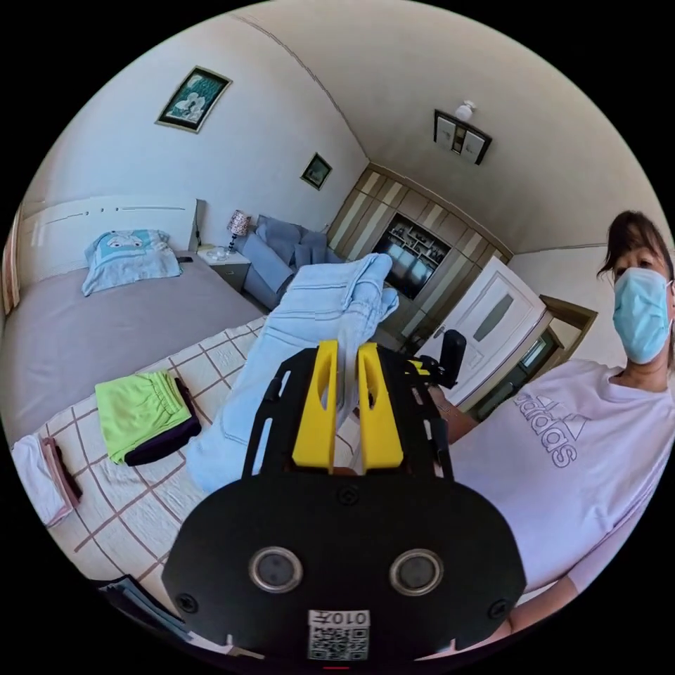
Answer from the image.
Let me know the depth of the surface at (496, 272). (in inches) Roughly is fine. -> 66 inches
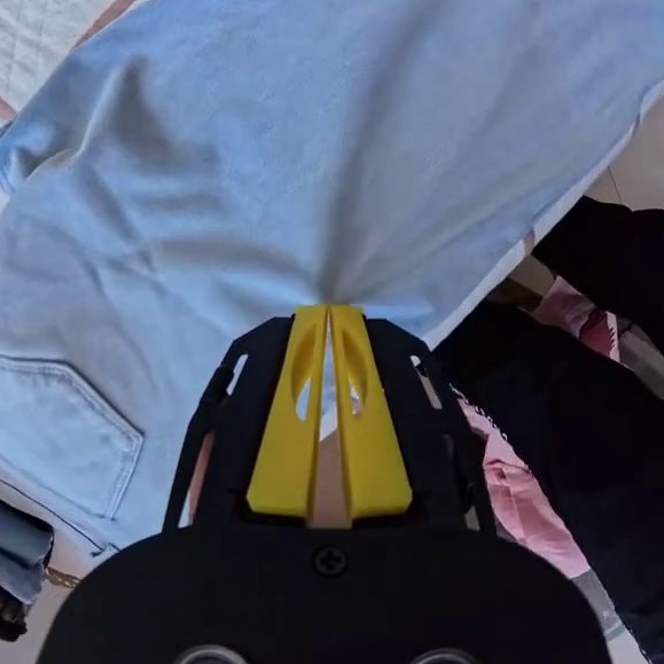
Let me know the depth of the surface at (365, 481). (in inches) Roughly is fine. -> 3 inches
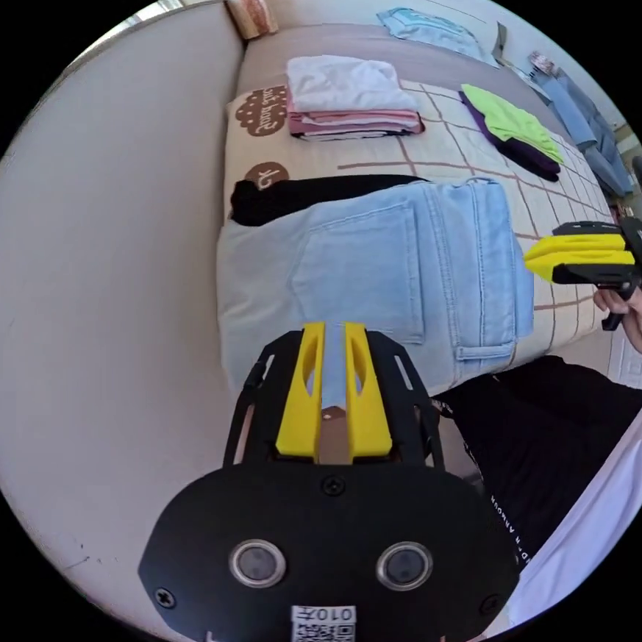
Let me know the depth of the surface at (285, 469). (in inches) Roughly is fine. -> 2 inches
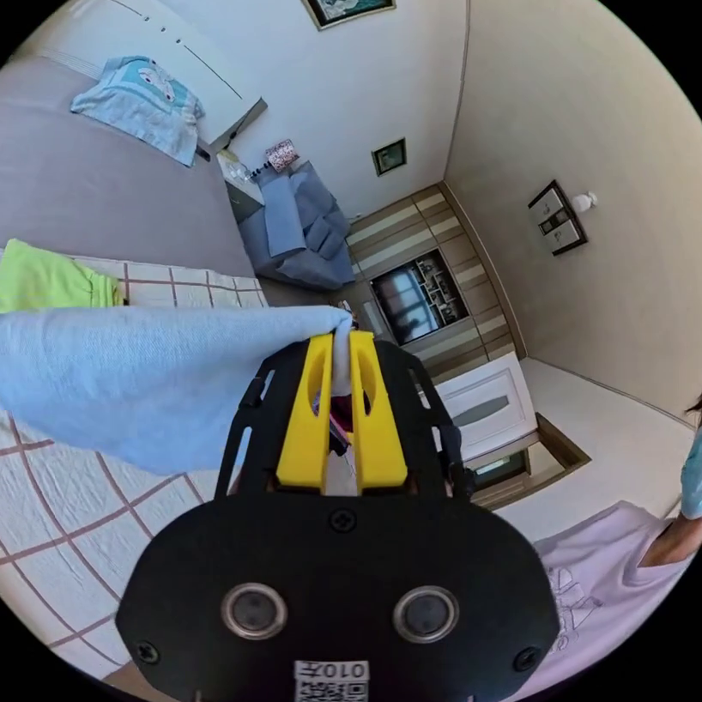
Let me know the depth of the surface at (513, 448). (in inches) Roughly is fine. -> 84 inches
